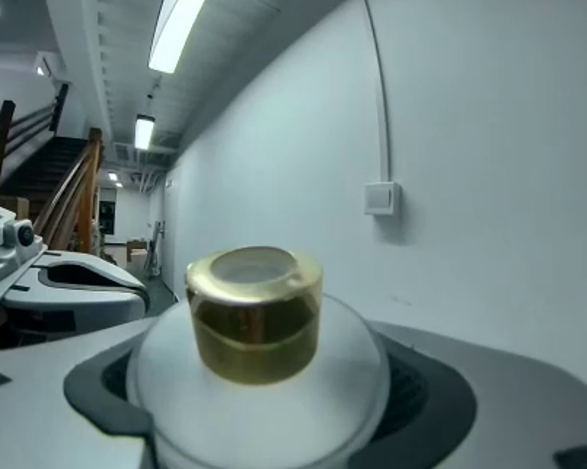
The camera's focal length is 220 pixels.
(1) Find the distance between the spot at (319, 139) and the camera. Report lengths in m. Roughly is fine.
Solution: It's 0.78 m away.
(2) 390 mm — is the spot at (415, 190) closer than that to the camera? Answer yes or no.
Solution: No
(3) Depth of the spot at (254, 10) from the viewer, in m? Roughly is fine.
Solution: Roughly 0.96 m.
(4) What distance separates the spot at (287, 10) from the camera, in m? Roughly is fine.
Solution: The spot at (287, 10) sits about 0.90 m away.
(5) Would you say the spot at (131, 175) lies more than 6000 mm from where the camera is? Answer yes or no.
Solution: No
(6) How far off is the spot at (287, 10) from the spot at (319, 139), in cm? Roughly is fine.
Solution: Straight line: 93 cm.
